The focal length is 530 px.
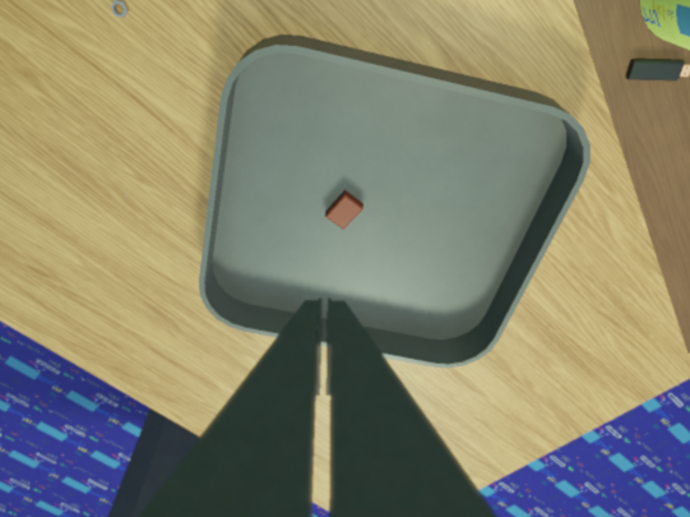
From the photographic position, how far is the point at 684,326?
1.645ft

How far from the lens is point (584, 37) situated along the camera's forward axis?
36.5 centimetres

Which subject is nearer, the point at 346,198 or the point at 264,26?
the point at 264,26

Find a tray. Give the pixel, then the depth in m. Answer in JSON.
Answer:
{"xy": [415, 181], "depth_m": 0.418}

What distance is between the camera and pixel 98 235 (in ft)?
1.462

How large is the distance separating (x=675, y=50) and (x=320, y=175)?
25.8 centimetres

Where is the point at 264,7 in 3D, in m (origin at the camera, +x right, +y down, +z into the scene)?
(-0.054, -0.168, 0.351)

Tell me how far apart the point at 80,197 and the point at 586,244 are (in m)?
0.419

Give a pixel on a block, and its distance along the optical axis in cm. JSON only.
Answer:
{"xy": [343, 209], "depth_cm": 41.8}

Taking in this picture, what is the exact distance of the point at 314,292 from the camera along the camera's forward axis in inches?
18.74

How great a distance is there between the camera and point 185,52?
0.366m

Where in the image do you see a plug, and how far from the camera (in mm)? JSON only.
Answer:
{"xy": [657, 69], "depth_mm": 370}

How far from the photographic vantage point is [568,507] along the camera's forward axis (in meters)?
2.193

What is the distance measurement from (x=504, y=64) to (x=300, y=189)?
0.173m

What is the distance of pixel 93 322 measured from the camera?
0.498 metres

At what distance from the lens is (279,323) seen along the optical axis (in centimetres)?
47.1

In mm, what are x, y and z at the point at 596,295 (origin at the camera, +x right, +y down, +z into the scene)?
(222, 32, 483)

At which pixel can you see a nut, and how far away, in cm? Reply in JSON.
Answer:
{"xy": [115, 10], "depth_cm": 34.7}

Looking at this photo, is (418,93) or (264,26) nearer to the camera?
(264,26)

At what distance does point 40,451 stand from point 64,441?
0.424ft
